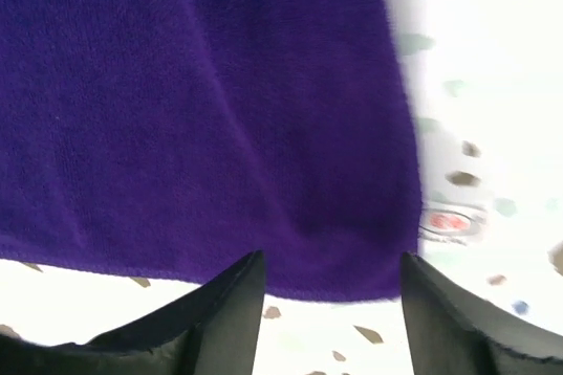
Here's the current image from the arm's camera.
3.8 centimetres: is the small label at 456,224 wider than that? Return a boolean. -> False
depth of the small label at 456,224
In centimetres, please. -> About 17.0 centimetres.
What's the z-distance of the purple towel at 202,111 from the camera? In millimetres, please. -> About 154 millimetres.
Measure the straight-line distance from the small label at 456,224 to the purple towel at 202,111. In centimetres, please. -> About 11.0 centimetres.
